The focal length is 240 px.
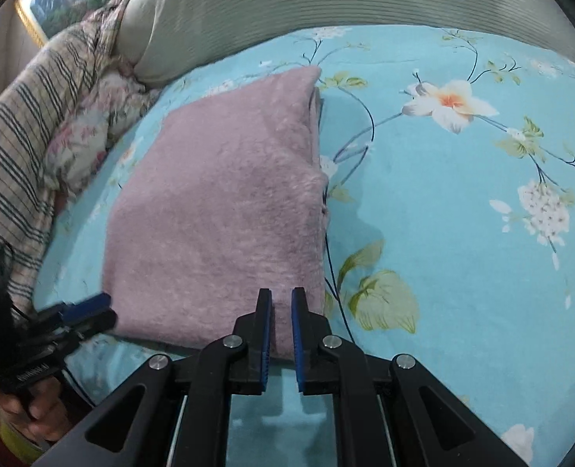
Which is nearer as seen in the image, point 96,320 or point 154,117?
point 96,320

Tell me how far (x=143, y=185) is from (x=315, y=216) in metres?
0.169

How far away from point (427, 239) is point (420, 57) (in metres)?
0.300

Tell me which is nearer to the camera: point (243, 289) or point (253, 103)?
point (243, 289)

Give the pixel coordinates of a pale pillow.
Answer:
(157, 35)

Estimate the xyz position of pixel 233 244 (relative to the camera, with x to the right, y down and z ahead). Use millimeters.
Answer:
(-31, 6, 135)

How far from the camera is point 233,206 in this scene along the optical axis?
141 mm

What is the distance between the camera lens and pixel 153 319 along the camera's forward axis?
5.31 inches

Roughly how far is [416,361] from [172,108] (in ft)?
1.789

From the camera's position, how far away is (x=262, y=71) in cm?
33.9

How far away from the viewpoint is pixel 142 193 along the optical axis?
18.5cm

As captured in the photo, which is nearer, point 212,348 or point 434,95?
point 212,348

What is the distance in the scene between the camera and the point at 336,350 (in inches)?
2.88

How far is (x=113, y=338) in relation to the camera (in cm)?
17.5

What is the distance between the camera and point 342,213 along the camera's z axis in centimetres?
16.5

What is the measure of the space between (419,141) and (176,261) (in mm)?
215

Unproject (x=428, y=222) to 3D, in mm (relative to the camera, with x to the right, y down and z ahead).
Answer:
(91, -7, 134)

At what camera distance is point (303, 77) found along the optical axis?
19.7 centimetres

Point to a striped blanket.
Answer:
(9, 152)
